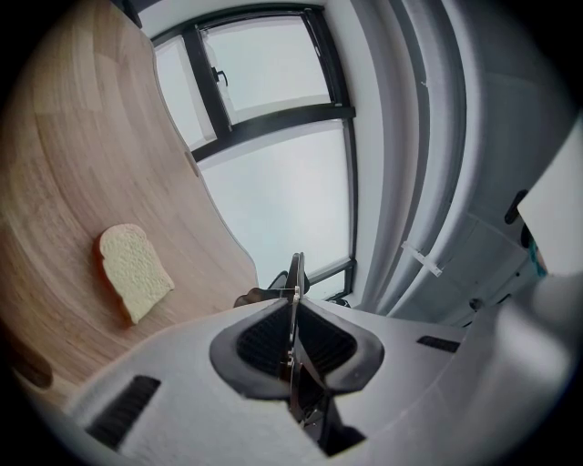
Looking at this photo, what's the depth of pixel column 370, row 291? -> About 1925 mm.
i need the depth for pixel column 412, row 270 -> About 1190 mm.
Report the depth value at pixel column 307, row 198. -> About 1151 mm.
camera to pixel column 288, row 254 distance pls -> About 1432 mm.
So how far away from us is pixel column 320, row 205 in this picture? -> About 1224 mm.
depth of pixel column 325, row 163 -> About 1023 mm.
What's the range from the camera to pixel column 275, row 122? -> About 693 mm.
